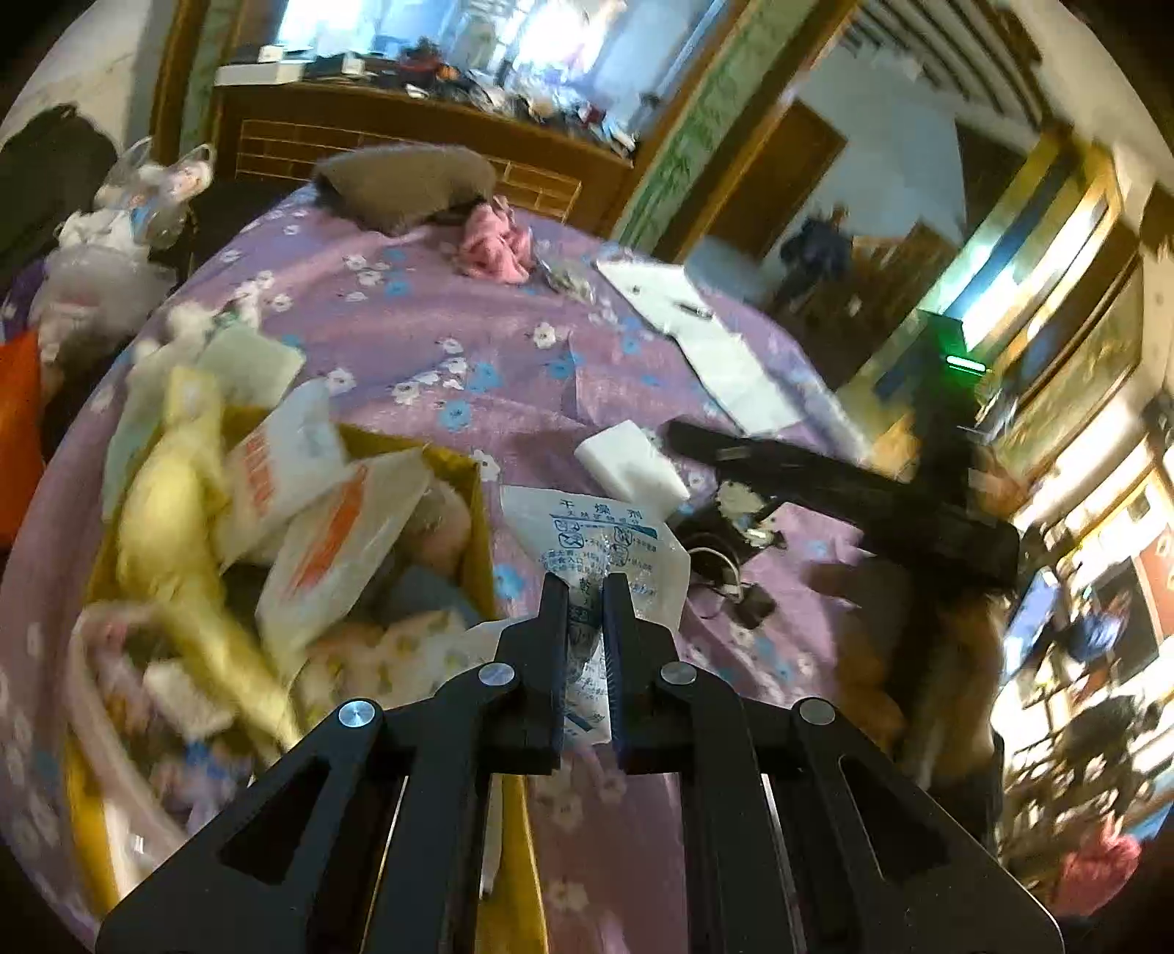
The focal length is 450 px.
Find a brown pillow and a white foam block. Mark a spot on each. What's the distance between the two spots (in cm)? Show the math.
Brown pillow: pixel (412, 184), depth ~ 41.1 cm
White foam block: pixel (632, 463), depth ~ 32.8 cm
Offset across the image ~ 39.9 cm
Depth offset = 41.1 - 32.8 = 8.3 cm
Straight-line distance = sqrt(offset across the image**2 + depth offset**2) = sqrt(39.9**2 + 8.3**2) = 40.8 cm
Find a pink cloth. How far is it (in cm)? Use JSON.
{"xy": [492, 243], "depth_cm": 43.6}
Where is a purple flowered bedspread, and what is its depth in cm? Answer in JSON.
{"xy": [470, 346], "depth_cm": 36.3}
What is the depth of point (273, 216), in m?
0.351
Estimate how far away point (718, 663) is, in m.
0.276
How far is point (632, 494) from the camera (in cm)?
31.0
